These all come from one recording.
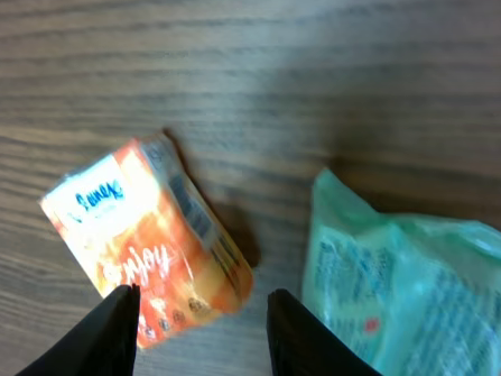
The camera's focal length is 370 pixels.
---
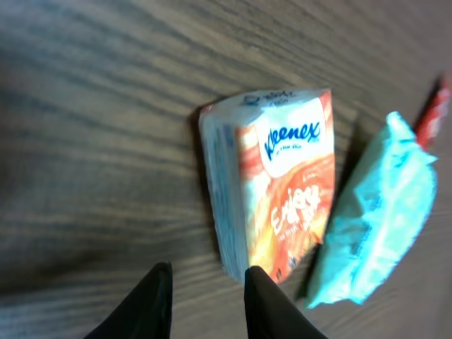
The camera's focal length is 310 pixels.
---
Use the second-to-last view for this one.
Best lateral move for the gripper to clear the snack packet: right.
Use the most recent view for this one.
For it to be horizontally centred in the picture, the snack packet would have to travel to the left.
